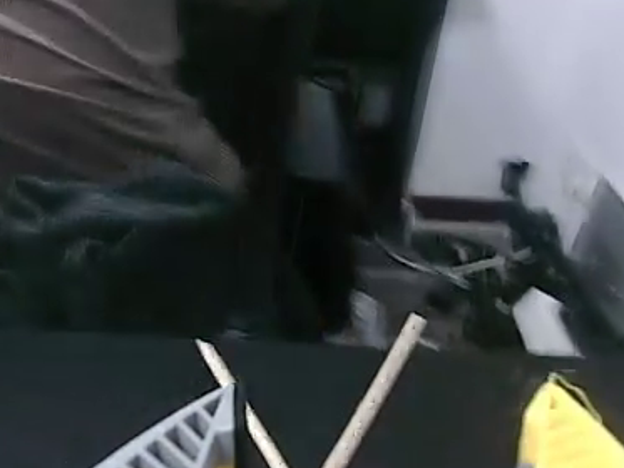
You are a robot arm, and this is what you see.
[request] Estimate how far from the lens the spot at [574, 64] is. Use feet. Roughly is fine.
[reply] 5
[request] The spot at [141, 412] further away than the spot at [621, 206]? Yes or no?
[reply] no
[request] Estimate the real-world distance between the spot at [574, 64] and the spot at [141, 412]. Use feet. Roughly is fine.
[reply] 5
